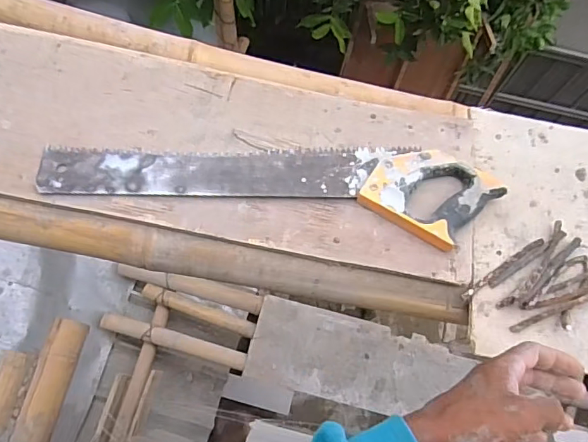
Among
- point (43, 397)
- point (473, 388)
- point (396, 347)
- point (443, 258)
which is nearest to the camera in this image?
point (473, 388)

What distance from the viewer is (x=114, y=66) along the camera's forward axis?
63.8 cm

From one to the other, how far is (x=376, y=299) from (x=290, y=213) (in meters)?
0.14

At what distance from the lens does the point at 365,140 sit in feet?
2.05

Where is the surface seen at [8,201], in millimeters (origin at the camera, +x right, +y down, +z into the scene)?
(-318, -22, 557)

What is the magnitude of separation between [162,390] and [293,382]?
656 millimetres

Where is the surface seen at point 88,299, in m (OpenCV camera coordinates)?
(-0.966, 0.370, 2.352)

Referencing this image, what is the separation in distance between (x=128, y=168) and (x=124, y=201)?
4.1 cm

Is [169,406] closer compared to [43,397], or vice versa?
[43,397]

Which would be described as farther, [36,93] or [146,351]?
[146,351]

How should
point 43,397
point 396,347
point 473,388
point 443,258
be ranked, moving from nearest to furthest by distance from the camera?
1. point 473,388
2. point 443,258
3. point 43,397
4. point 396,347

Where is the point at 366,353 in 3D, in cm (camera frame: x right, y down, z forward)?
(33.6, 61.3, 232.2)

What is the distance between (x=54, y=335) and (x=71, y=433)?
3.059 feet

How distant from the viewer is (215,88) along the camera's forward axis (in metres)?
0.64

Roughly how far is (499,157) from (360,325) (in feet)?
5.85

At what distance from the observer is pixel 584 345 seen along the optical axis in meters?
0.55

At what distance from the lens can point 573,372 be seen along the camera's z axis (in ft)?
1.33

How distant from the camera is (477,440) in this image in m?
0.33

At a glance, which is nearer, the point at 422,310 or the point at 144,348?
the point at 422,310

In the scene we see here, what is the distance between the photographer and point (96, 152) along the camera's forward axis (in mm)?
581

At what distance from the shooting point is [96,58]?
639mm

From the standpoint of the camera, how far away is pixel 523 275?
0.57 m

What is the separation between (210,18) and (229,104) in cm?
208.5
